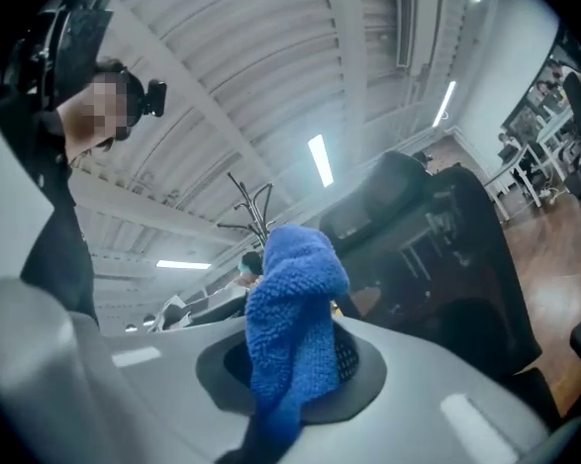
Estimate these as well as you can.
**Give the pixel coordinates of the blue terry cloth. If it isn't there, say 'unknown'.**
x=294, y=324

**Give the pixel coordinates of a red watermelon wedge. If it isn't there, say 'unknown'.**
unknown

